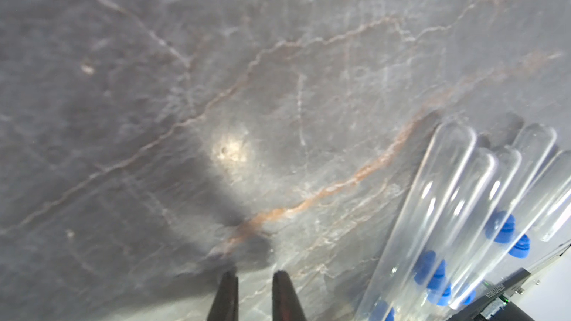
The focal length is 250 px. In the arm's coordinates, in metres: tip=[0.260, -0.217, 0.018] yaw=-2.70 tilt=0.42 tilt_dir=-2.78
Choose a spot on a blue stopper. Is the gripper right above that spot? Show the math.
Blue stopper: at (520, 251)
Where the gripper would land: (245, 281)
Offset right in the picture ≈ 0.272 m
Offset up in the picture ≈ -0.101 m, ignoring height (the point only appears above the landing spot because of the viewpoint)
Picture right, in the arm's axes = (cos(yaw), sin(yaw)) = (cos(-2.70), sin(-2.70)) = (-0.904, -0.427)
Picture up, in the arm's axes = (-sin(yaw), cos(yaw)) = (0.427, -0.904)
Move = offset right * picture right + offset up * picture up = 0.272 * (-0.904, -0.427) + (-0.101) * (0.427, -0.904) = (-0.289, -0.025) m
Target = tip + move = (0.260, -0.217) + (-0.289, -0.025) = (-0.029, -0.242) m
Length of the move = sqrt((-0.289)^2 + (-0.025)^2) = 0.290 m
Lined up (within 0.02 m)? 0.290 >= 0.02, so no
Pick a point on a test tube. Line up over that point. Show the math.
Test tube: at (392, 275)
Where the gripper would land: (245, 281)
Offset right in the picture ≈ 0.095 m
Offset up in the picture ≈ -0.046 m, ignoring height (the point only appears above the landing spot because of the viewpoint)
Picture right, in the arm's axes = (cos(yaw), sin(yaw)) = (cos(-2.70), sin(-2.70)) = (-0.904, -0.427)
Picture up, in the arm's axes = (-sin(yaw), cos(yaw)) = (0.427, -0.904)
Move = offset right * picture right + offset up * picture up = 0.095 * (-0.904, -0.427) + (-0.046) * (0.427, -0.904) = (-0.106, 0.001) m
Target = tip + move = (0.260, -0.217) + (-0.106, 0.001) = (0.154, -0.216) m
Length of the move = sqrt((-0.106)^2 + 0.001^2) = 0.106 m
Lined up before the move (within 0.02 m)? 0.106 >= 0.02, so no
